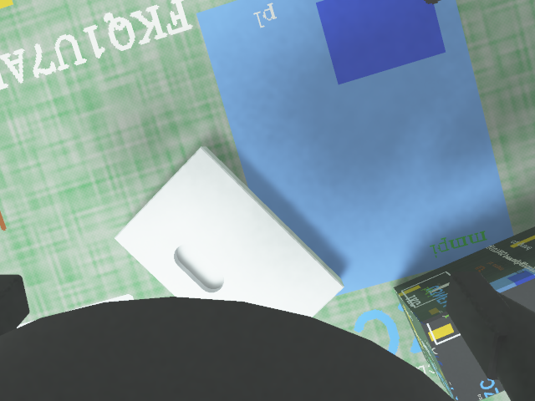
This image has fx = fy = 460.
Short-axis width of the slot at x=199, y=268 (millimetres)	9 mm
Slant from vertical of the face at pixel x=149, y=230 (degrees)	90 deg
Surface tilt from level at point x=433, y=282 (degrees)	90 deg
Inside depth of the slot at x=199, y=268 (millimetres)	4 mm
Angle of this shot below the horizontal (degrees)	83 deg
